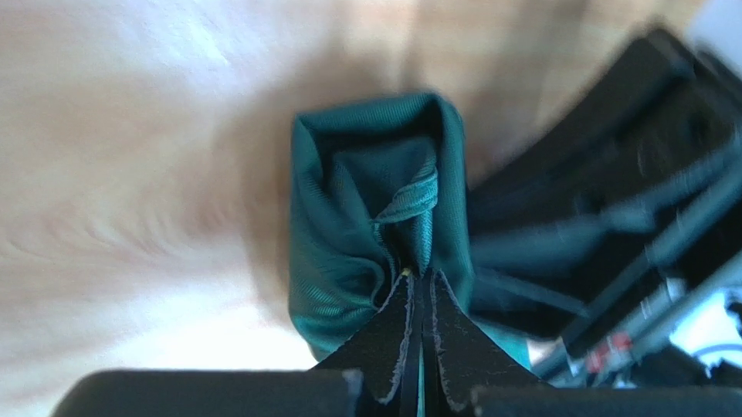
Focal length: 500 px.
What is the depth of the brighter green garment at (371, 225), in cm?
13.8
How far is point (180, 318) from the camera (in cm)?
14.5
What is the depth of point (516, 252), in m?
0.16
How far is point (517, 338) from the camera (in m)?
0.18
